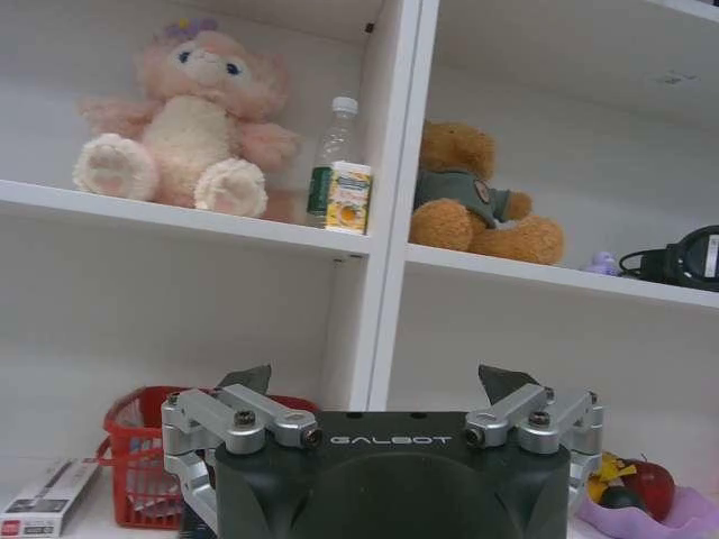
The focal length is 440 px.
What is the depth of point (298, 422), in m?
0.12
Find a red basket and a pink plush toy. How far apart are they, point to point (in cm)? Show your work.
Red basket: at (146, 493), depth ≈ 46.4 cm
Pink plush toy: at (196, 146), depth ≈ 49.8 cm
Difference in the image plane ≈ 38.2 cm
Depth difference = 49.8 - 46.4 = 3.4 cm
Distance = sqrt(difference in the image plane^2 + depth difference^2) = sqrt(38.2^2 + 3.4^2) = 38.4 cm
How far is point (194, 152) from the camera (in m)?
0.50
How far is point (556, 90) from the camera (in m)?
0.73
